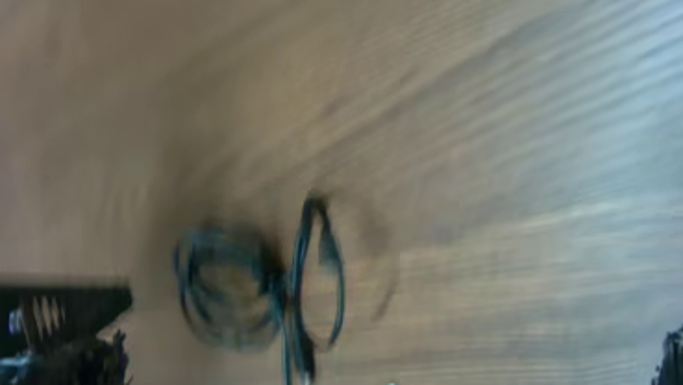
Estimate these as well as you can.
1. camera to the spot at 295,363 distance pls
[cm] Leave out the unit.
51.7
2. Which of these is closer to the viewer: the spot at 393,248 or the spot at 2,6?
spot at 393,248
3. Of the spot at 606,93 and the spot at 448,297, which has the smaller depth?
spot at 606,93
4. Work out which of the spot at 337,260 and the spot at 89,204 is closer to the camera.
spot at 337,260
